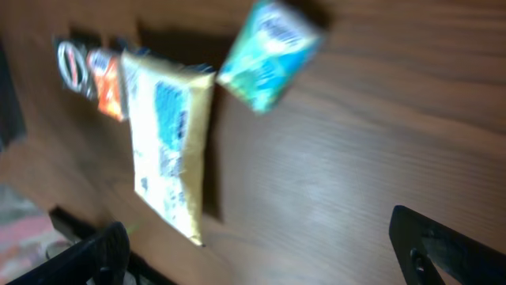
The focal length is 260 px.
Gripper-frame vertical error to the teal packet @ (278, 42)?
Options: up 6.0cm | down 6.0cm
Answer:
up 6.0cm
Relative to the gripper, is the teal packet @ (278, 42) on the left?
Options: No | Yes
Answer:
No
How far does the TCP still need to travel forward to reach the level of the teal packet @ (278, 42)?
Options: 8.1cm | 11.7cm | 17.0cm | 24.6cm
Answer:
11.7cm
